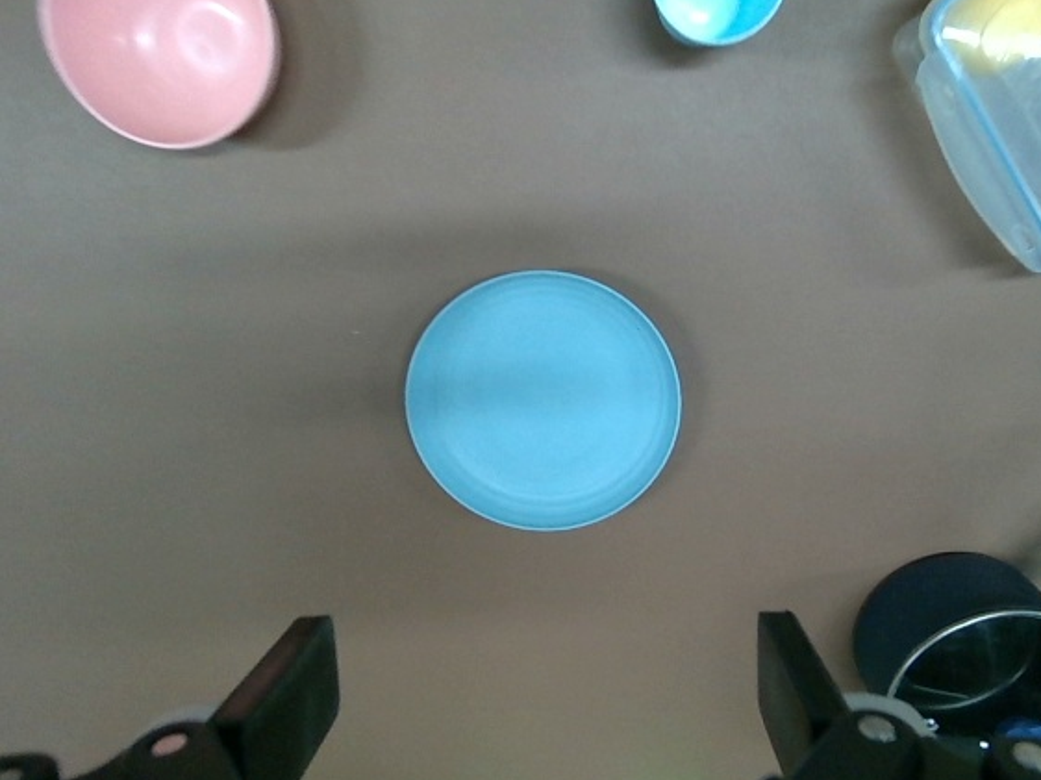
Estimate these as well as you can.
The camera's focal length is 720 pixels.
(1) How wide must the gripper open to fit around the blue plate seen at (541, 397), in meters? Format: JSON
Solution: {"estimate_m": 0.204}
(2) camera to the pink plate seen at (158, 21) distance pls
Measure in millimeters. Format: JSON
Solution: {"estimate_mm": 462}
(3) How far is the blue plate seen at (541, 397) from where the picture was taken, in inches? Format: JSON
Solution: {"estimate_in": 21.2}
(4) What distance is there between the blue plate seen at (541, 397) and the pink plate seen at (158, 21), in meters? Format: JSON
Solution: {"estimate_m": 0.357}
